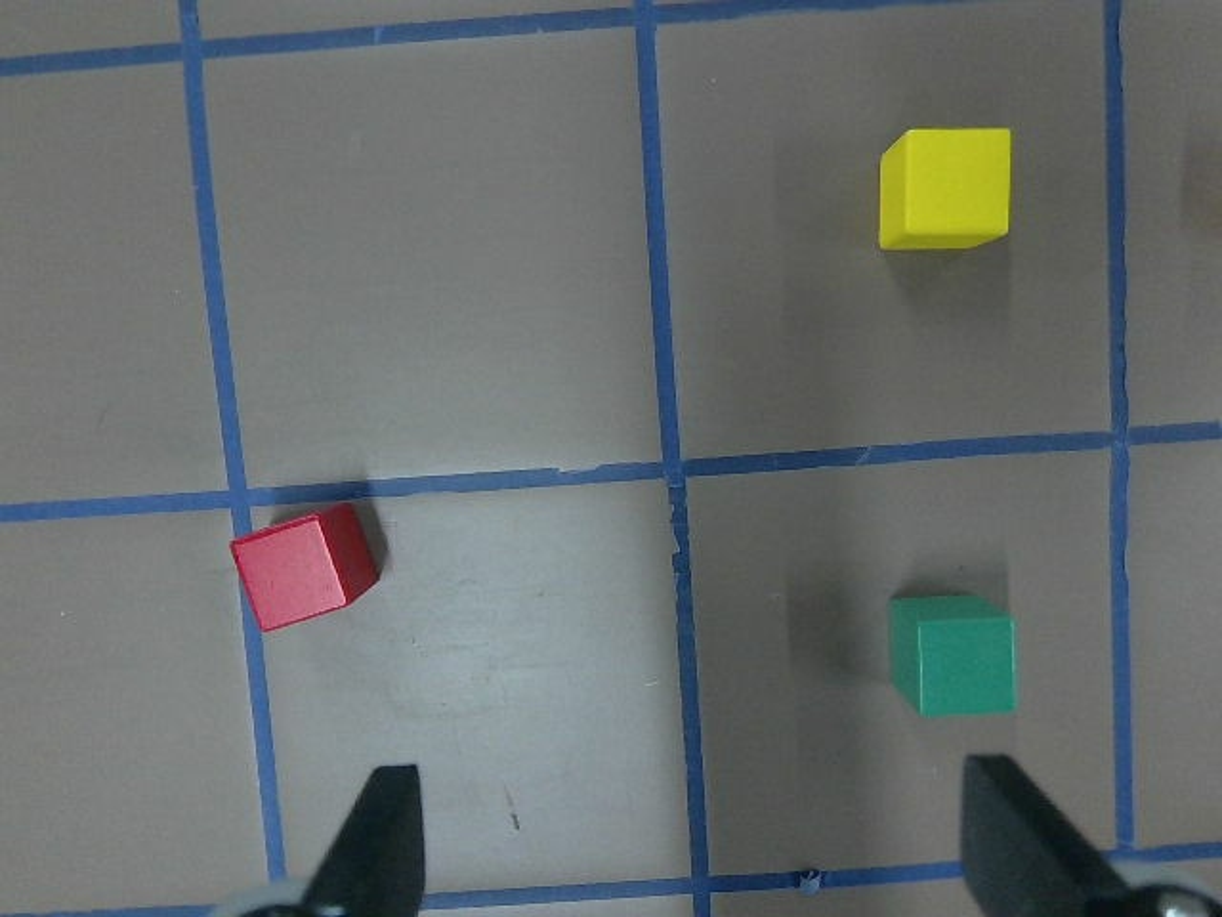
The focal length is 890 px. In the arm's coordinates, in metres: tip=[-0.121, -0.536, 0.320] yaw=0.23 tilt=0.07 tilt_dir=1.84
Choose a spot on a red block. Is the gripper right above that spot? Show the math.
Red block: at (302, 568)
Where the gripper would land: (645, 540)
Error right in the picture ≈ -0.171 m
Error up in the picture ≈ -0.004 m
Picture right, in the arm's axes = (cos(yaw), sin(yaw)) = (cos(0.23), sin(0.23)) = (0.974, 0.228)
Picture up, in the arm's axes = (-sin(yaw), cos(yaw)) = (-0.228, 0.974)
Move = error right * picture right + error up * picture up = -0.171 * (0.974, 0.228) + (-0.004) * (-0.228, 0.974) = (-0.166, -0.043) m
New position = tip + move = (-0.121, -0.536) + (-0.166, -0.043) = (-0.287, -0.579) m
Length of the move = sqrt((-0.166)^2 + (-0.043)^2) = 0.171 m
Lined up (within 0.02 m)? 0.171 >= 0.02, so no
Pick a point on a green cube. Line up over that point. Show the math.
Green cube: at (951, 640)
Where the gripper would land: (645, 540)
Error right in the picture ≈ 0.150 m
Error up in the picture ≈ -0.045 m
Picture right, in the arm's axes = (cos(yaw), sin(yaw)) = (cos(0.23), sin(0.23)) = (0.974, 0.228)
Picture up, in the arm's axes = (-sin(yaw), cos(yaw)) = (-0.228, 0.974)
Move = error right * picture right + error up * picture up = 0.150 * (0.974, 0.228) + (-0.045) * (-0.228, 0.974) = (0.156, -0.010) m
New position = tip + move = (-0.121, -0.536) + (0.156, -0.010) = (0.035, -0.546) m
Length of the move = sqrt(0.156^2 + (-0.010)^2) = 0.156 m
Already lined up (within 0.02 m)? 0.156 >= 0.02, so no
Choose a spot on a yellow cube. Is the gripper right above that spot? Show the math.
Yellow cube: at (944, 176)
Where the gripper would land: (645, 540)
Error right in the picture ≈ 0.142 m
Error up in the picture ≈ 0.178 m
Picture right, in the arm's axes = (cos(yaw), sin(yaw)) = (cos(0.23), sin(0.23)) = (0.974, 0.228)
Picture up, in the arm's axes = (-sin(yaw), cos(yaw)) = (-0.228, 0.974)
Move = error right * picture right + error up * picture up = 0.142 * (0.974, 0.228) + 0.178 * (-0.228, 0.974) = (0.098, 0.206) m
New position = tip + move = (-0.121, -0.536) + (0.098, 0.206) = (-0.023, -0.330) m
Length of the move = sqrt(0.098^2 + 0.206^2) = 0.228 m
Lined up (within 0.02 m)? 0.228 >= 0.02, so no
